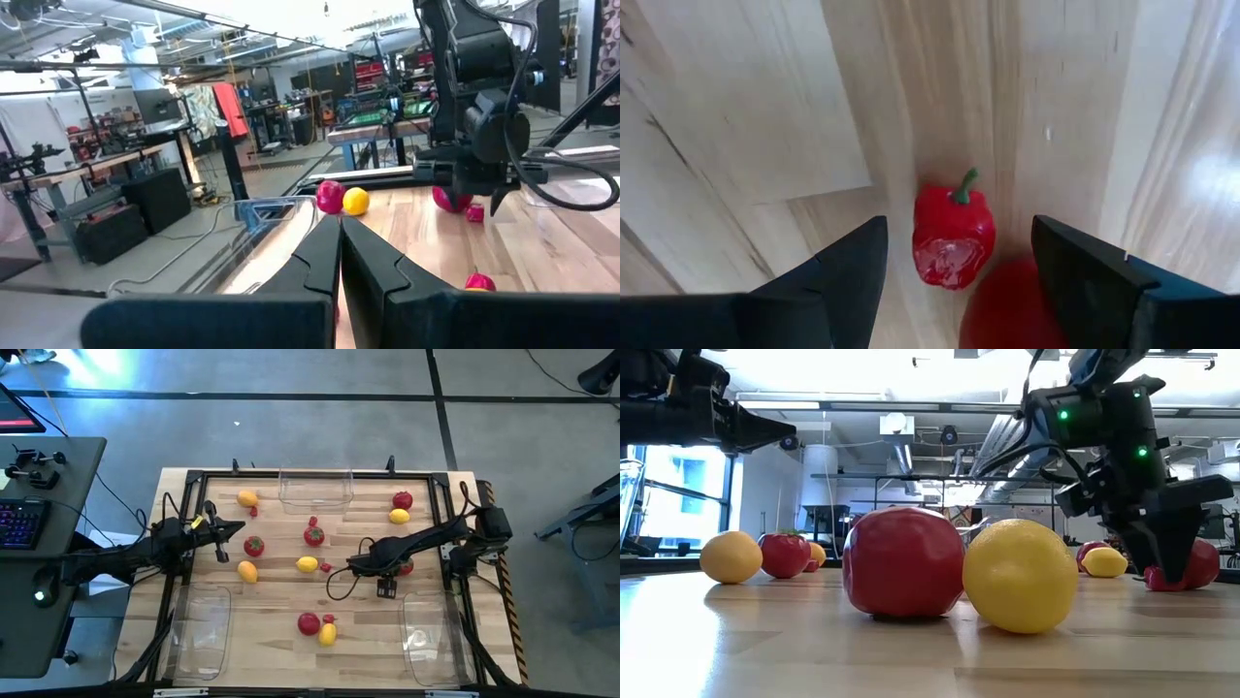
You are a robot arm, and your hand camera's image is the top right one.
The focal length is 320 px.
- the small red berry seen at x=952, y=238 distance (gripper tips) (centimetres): 0.9
